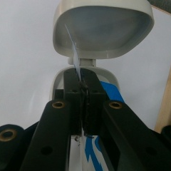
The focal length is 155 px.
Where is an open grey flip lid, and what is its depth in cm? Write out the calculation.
Position in the image: (103, 29)
Edge pixels: (53, 29), (150, 29)
Apparent size = 150 − 53 = 97 px
Actual size ≈ 7.1 cm
Distance from the camera = focal length × actual size ÷ apparent size = 155 × 7.1 ÷ 97 = 11.3 cm
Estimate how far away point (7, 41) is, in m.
0.270
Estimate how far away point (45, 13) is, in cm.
29.0
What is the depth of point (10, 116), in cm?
24.5
